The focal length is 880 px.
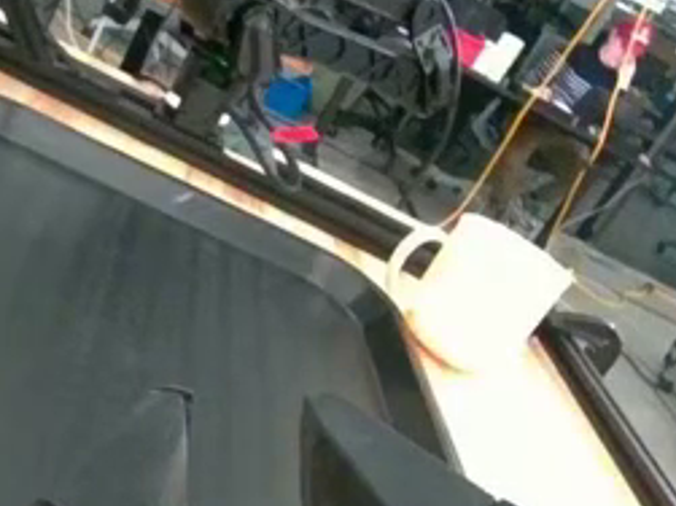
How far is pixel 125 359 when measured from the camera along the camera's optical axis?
413 mm

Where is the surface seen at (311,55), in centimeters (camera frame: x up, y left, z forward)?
(16.7, 2.6, 75.6)

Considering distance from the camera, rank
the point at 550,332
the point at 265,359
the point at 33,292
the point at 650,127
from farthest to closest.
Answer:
the point at 650,127, the point at 550,332, the point at 265,359, the point at 33,292

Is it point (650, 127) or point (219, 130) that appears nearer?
point (219, 130)

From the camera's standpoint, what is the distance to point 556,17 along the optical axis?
4.263 m

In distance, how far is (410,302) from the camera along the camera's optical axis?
2.310ft

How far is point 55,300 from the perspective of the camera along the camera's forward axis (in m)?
0.425

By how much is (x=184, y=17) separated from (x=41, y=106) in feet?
0.447

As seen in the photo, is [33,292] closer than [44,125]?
Yes

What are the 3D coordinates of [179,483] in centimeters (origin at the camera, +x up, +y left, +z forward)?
(-2.2, 1.5, 8.1)

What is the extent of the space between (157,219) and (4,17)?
255 millimetres

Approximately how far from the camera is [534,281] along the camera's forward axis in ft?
2.081

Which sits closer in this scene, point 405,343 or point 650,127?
point 405,343

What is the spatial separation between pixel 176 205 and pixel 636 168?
395.7cm

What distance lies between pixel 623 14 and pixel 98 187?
3.972 meters

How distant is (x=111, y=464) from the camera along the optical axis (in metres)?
0.080

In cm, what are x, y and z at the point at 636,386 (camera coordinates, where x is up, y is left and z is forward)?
(-53.4, -115.7, 372.6)

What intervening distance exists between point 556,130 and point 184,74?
3.630 m

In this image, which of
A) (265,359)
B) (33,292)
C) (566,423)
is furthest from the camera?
(566,423)

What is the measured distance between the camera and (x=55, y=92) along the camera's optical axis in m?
0.695

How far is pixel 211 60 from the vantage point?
2.343ft

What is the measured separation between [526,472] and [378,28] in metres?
0.424

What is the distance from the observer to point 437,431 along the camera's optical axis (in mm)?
485
